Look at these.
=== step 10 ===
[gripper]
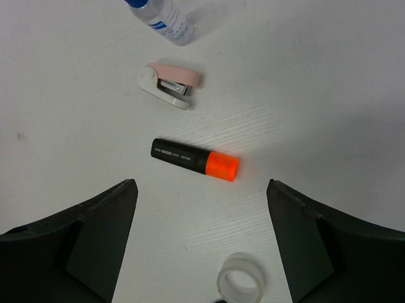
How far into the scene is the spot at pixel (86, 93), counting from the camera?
0.335 metres
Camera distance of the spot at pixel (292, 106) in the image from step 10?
0.255 metres
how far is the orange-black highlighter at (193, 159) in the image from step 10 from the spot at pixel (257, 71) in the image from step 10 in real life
0.117 metres
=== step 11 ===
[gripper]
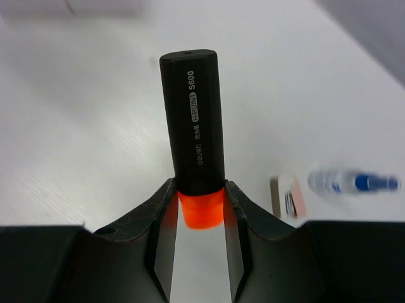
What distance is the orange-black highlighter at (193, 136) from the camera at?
0.119 metres
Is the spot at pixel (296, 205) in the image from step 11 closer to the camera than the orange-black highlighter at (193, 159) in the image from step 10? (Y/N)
N
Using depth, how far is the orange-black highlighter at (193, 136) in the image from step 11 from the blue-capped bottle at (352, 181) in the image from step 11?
0.265 metres
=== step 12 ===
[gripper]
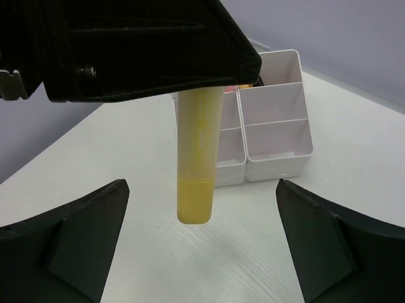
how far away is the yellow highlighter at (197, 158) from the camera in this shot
0.145 metres
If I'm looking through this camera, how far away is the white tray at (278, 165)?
0.362 metres
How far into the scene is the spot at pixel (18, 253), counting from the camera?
0.063 metres
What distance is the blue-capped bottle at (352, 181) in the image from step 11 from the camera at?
0.300 metres
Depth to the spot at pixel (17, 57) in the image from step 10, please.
0.368 metres
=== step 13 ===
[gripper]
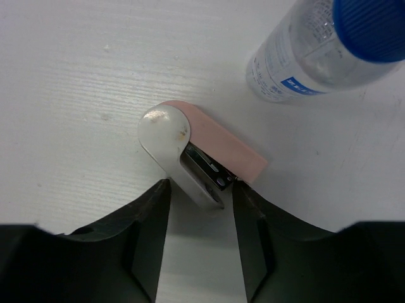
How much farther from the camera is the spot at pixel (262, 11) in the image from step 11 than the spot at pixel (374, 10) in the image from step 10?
0.175 metres
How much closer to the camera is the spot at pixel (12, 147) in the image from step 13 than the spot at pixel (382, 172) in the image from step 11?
0.254 metres
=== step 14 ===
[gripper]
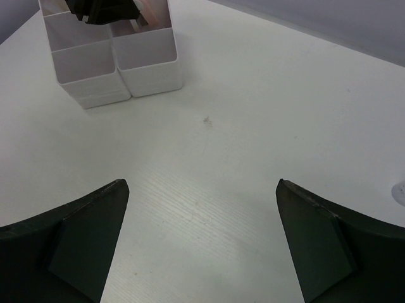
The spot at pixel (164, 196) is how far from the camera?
0.365 metres
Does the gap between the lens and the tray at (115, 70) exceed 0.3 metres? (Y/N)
Y
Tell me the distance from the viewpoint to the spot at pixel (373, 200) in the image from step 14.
0.340 metres
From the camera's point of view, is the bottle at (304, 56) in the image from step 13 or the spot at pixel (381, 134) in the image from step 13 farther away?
the spot at pixel (381, 134) in the image from step 13
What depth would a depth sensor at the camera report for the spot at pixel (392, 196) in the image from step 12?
0.368 metres
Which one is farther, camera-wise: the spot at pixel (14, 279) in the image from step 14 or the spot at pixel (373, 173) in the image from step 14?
the spot at pixel (373, 173) in the image from step 14
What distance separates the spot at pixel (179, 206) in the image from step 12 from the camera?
0.163 metres
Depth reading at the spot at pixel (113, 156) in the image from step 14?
0.398 metres
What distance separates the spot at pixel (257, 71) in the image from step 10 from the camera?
0.262 metres
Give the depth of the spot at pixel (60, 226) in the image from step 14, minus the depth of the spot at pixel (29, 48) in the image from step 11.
-0.259 metres
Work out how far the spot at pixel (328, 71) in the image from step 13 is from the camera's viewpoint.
0.066 metres
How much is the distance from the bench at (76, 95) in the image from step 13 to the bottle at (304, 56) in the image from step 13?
0.128 metres
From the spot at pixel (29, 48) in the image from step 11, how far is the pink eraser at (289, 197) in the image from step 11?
0.416 metres
